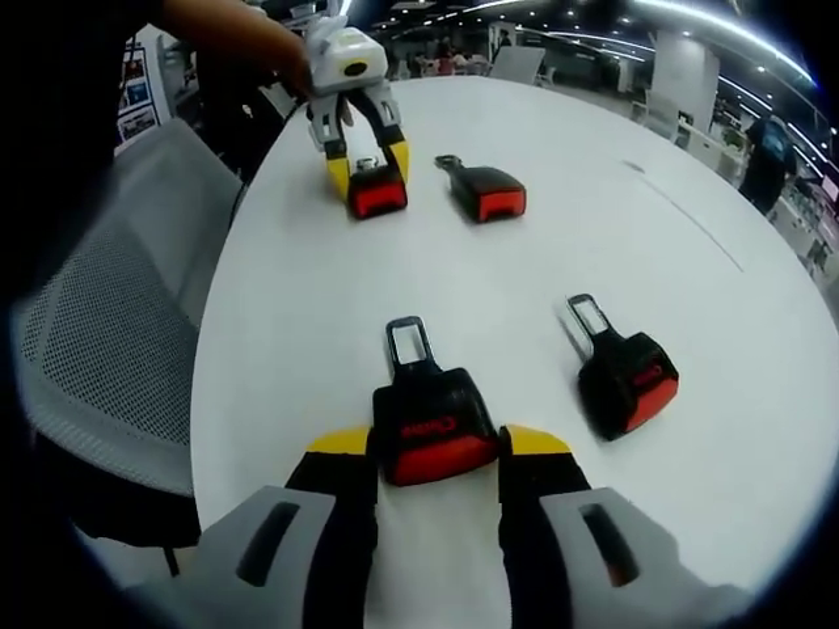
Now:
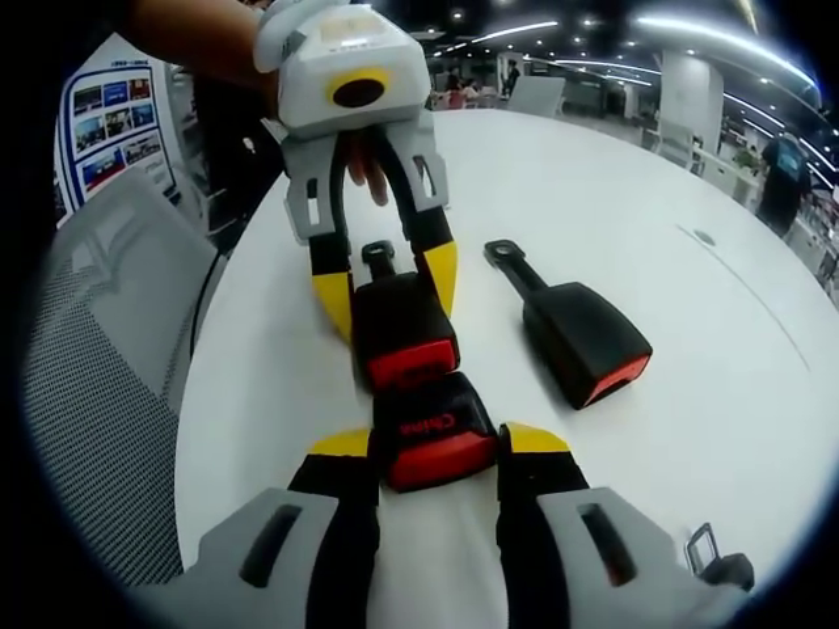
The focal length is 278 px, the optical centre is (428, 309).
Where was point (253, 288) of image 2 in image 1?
[271, 199]
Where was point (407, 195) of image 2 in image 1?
[378, 121]
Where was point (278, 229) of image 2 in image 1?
[286, 167]
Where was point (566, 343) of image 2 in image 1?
[471, 192]
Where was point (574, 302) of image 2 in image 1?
[482, 176]
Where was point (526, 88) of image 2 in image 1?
[510, 57]
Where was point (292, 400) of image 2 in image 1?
[303, 242]
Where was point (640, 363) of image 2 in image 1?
[524, 204]
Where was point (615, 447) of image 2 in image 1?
[511, 254]
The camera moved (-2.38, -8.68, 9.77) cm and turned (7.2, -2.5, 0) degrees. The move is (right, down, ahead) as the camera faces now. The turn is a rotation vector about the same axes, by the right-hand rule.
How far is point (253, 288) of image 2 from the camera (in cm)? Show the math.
In image 1: (271, 199)
Lens distortion: too large to triangulate
Depth ≈ 23.5 cm
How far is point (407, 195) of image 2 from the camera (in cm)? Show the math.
In image 1: (378, 121)
Lens distortion: too large to triangulate
Depth ≈ 16.4 cm
